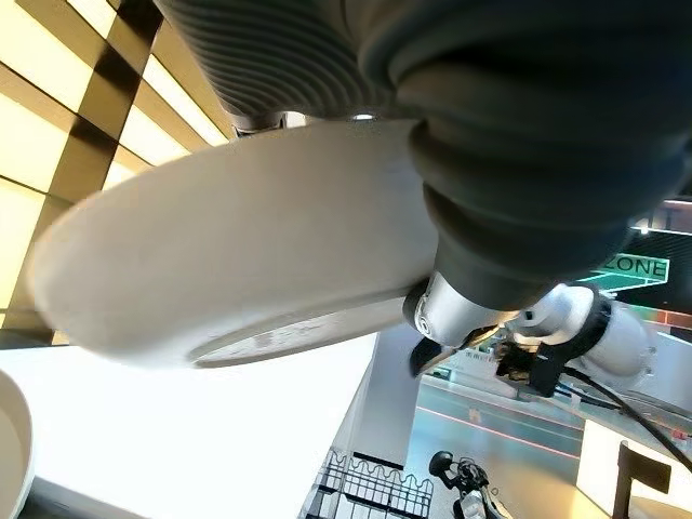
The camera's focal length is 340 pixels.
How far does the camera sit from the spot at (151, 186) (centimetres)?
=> around 7.5 cm
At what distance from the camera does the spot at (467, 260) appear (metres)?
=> around 0.074 m
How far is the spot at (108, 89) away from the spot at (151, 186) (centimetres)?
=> around 76.1 cm
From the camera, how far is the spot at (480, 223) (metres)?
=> around 0.065 m
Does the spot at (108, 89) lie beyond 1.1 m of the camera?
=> no
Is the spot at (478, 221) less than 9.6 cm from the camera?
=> yes
